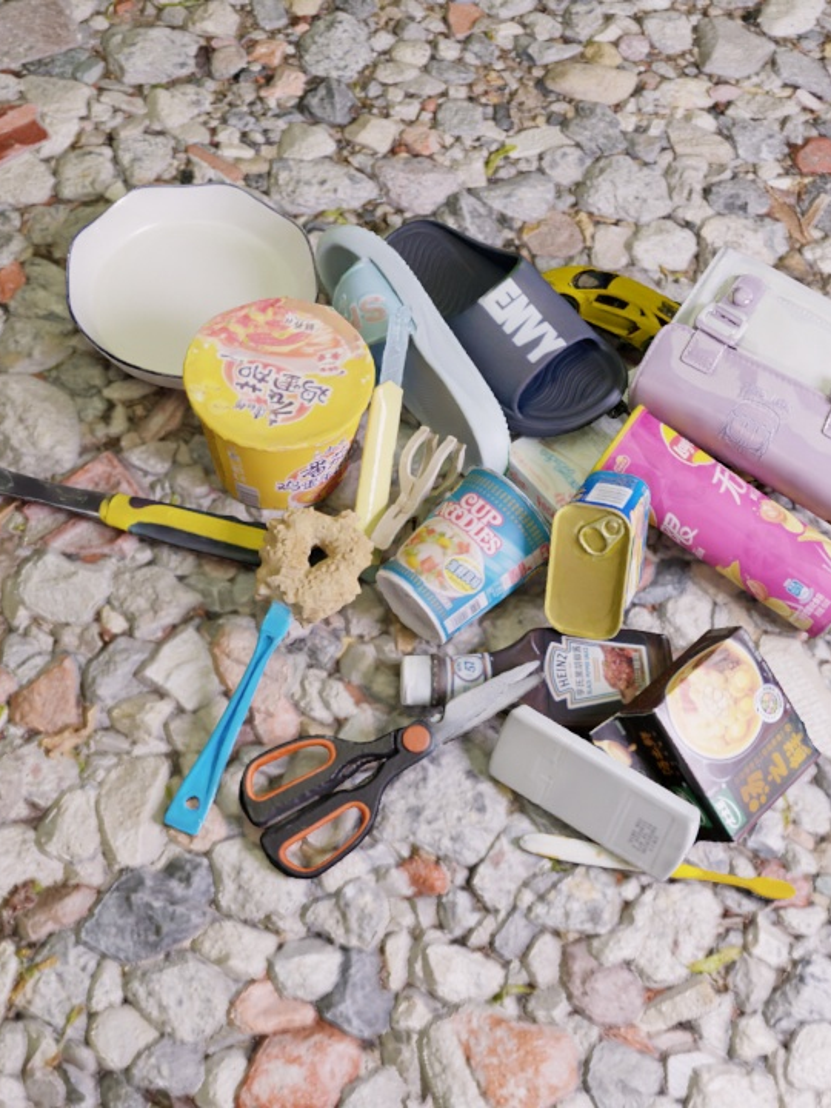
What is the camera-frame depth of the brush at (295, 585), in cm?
98.9
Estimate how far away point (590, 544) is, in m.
0.99
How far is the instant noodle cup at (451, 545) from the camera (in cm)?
103.2
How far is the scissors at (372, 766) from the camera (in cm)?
96.5
